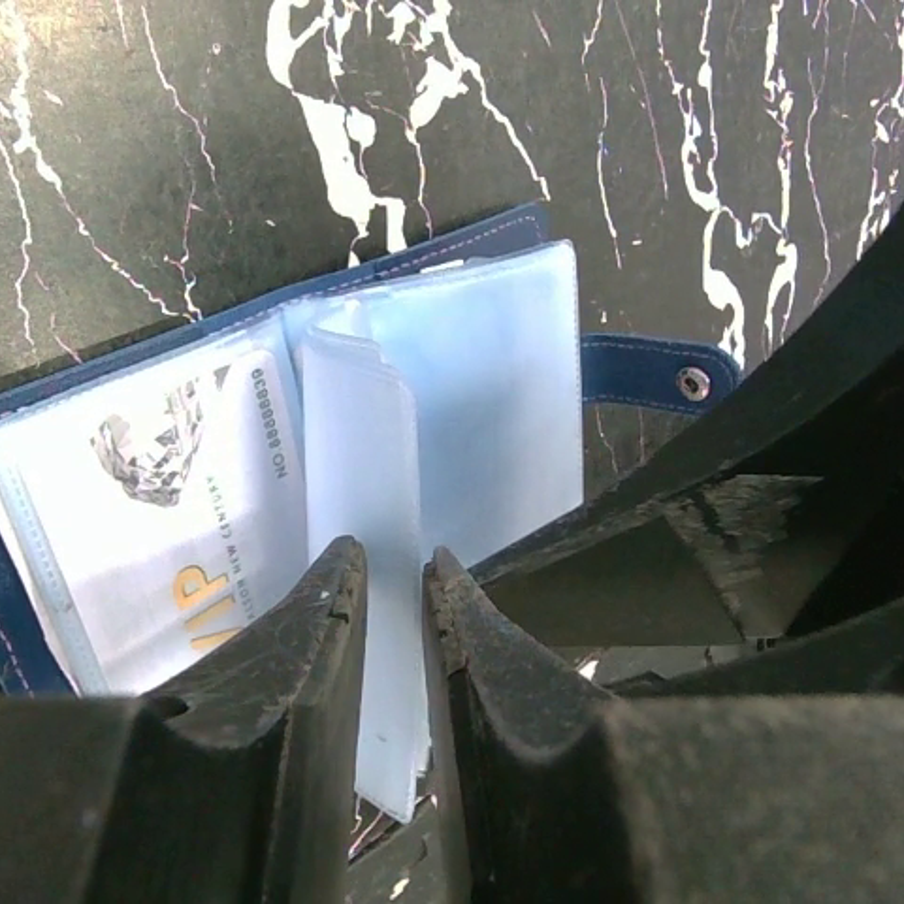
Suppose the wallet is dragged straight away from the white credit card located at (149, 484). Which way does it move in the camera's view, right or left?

Right

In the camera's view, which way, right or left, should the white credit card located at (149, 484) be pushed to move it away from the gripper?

Left

